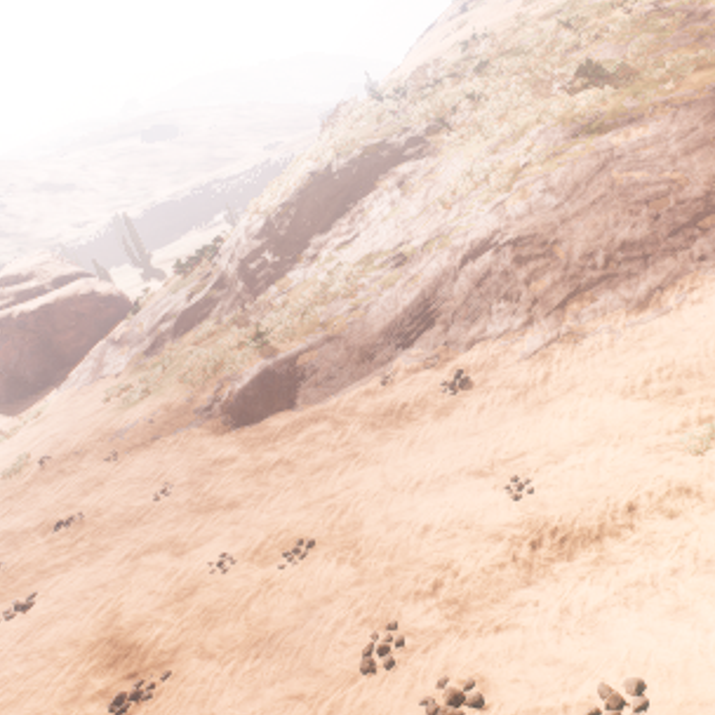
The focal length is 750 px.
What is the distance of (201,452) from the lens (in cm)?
1801

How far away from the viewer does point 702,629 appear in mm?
7712

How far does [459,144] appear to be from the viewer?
20154 millimetres

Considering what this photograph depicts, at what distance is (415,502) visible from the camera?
12.6 m

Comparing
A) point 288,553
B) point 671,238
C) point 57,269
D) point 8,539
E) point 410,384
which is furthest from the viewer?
point 57,269

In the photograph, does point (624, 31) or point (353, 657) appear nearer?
point (353, 657)

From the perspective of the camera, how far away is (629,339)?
44.4 feet

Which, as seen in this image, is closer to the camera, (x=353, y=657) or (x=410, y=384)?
(x=353, y=657)

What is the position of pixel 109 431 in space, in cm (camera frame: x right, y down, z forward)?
(-609, 166, 2035)

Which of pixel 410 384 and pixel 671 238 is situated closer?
pixel 671 238

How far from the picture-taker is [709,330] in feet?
41.7

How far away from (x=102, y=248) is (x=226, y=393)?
61.3 m

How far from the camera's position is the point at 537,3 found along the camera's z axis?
25862mm

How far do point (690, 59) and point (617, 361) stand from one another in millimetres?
9771

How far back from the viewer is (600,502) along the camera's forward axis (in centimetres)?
1050

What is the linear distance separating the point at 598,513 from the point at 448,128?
1410 centimetres

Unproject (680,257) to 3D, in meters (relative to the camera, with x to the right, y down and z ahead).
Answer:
(6.44, -1.99, 14.16)

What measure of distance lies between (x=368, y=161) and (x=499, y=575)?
14962mm

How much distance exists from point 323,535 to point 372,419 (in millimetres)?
3417

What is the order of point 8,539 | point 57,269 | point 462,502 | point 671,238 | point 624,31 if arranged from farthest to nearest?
point 57,269, point 624,31, point 8,539, point 671,238, point 462,502

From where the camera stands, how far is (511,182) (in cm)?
1735

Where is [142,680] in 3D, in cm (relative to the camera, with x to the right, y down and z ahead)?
(-280, 424, 1147)

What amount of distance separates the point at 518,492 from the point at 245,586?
14.5 ft
